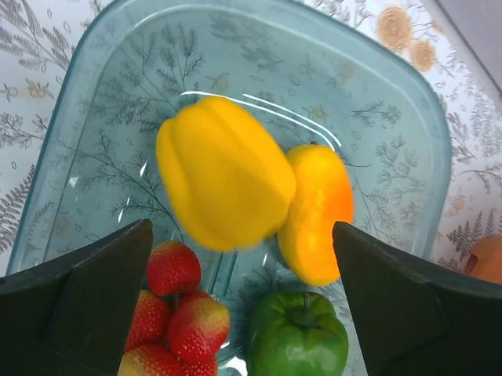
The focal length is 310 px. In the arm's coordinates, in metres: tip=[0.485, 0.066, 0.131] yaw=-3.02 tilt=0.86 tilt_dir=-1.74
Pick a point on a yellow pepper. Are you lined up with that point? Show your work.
Yellow pepper: pixel (227, 175)
Spot straight below the gripper: (226, 219)
Offset right in the image ~ 0.000 m
Offset up in the image ~ 0.024 m
Image right, in the arm's axes = (cos(yaw), sin(yaw)) = (cos(-3.02), sin(-3.02)) = (-0.993, -0.121)
Image up, in the arm's axes = (-sin(yaw), cos(yaw)) = (0.121, -0.993)
Move = offset right * image right + offset up * image up = 0.000 * (-0.993, -0.121) + 0.024 * (0.121, -0.993) = (0.003, -0.024) m
Goal = tip + move = (0.485, 0.066) + (0.003, -0.024) = (0.488, 0.042) m
Length of the move = sqrt(0.003**2 + (-0.024)**2) = 0.024 m
Lined up (within 0.02 m)? 0.024 >= 0.02, so no
